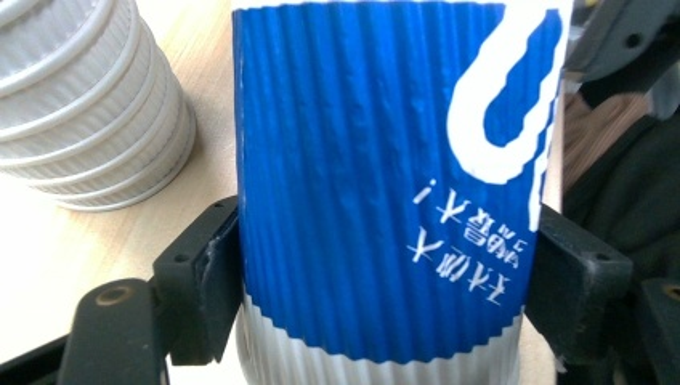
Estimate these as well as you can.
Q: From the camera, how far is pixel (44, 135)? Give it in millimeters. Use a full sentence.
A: The estimated depth of pixel (44, 135) from the camera is 104 millimeters.
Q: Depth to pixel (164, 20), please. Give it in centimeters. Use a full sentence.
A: The distance between the lens and pixel (164, 20) is 19.8 centimeters.
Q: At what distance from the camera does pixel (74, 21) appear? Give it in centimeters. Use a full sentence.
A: The distance from the camera to pixel (74, 21) is 9.1 centimeters.
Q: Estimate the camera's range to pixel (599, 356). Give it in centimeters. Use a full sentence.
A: The z-distance from the camera to pixel (599, 356) is 6.5 centimeters.
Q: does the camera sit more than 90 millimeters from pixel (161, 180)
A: Yes
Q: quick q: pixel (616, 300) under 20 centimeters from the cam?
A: Yes
